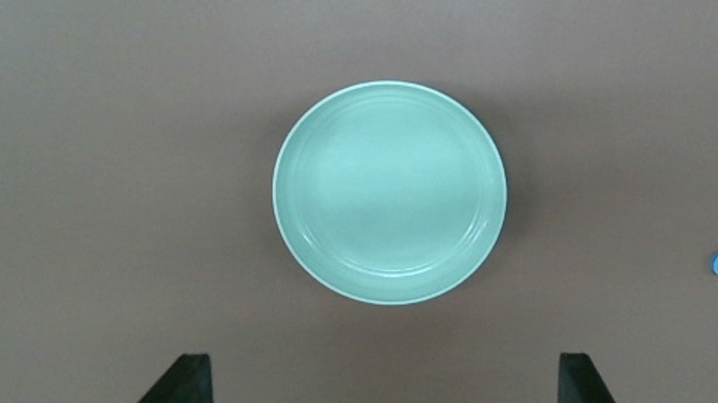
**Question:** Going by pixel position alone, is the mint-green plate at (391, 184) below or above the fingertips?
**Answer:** above

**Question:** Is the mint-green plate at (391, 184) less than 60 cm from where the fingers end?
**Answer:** yep

